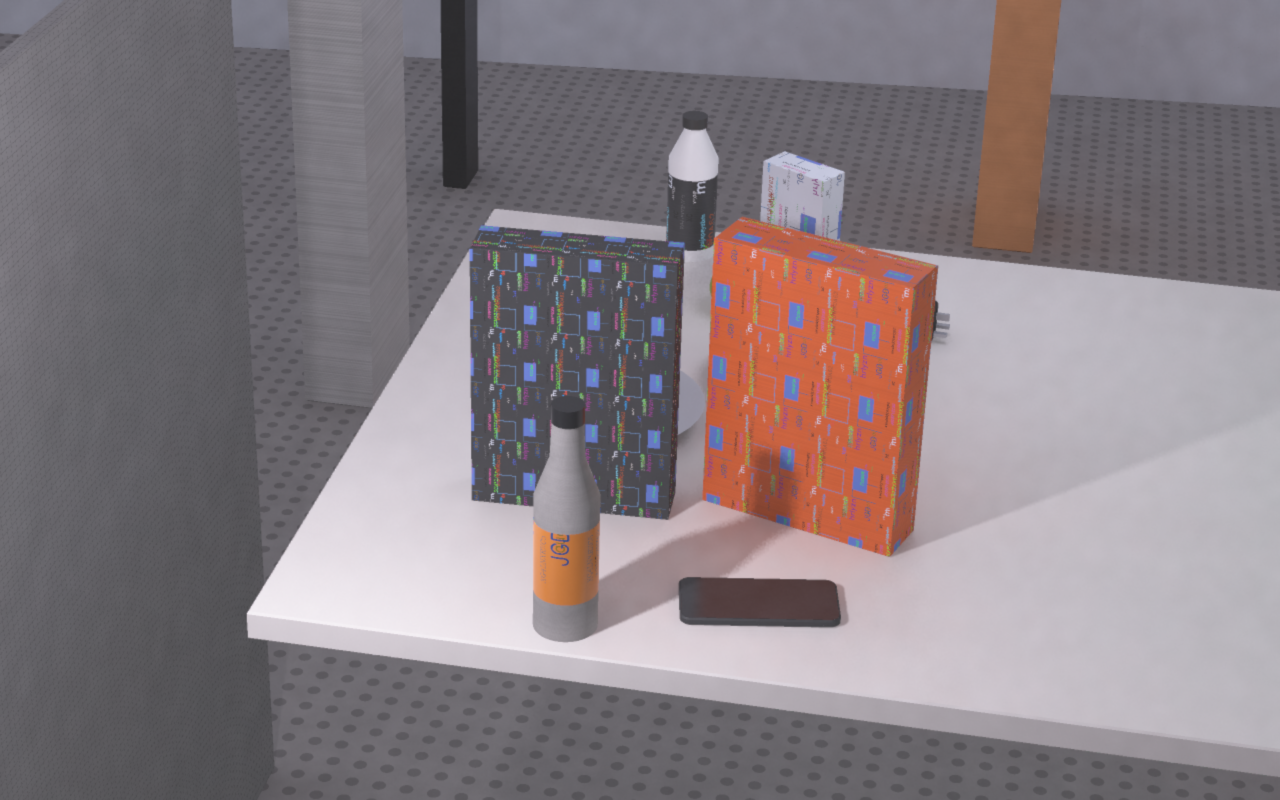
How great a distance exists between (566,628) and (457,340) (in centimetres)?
61.0

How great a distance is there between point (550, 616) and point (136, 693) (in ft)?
3.047

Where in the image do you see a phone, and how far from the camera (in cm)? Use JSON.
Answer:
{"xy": [759, 602], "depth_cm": 228.2}

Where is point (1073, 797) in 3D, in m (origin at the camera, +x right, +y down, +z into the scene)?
(0.631, 0.578, 3.565)

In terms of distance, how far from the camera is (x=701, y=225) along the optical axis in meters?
2.925

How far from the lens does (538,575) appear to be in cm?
221.1

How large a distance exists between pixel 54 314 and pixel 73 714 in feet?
1.586

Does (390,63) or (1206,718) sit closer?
(1206,718)

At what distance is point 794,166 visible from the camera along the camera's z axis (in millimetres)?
2778

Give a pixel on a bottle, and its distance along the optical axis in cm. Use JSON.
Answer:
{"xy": [693, 189], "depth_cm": 290.0}

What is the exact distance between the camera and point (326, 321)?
4462 mm

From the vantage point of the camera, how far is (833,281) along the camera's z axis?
7.458 feet

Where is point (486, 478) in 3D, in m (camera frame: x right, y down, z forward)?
(-0.152, 0.078, 2.430)

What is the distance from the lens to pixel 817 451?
2.363 metres

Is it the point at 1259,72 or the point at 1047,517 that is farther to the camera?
the point at 1259,72

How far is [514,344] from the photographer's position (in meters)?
2.354

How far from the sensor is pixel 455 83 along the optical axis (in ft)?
17.407

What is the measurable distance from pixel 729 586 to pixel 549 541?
211mm

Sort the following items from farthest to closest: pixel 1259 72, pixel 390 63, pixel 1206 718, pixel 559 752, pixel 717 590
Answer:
pixel 1259 72 > pixel 390 63 > pixel 559 752 > pixel 717 590 > pixel 1206 718
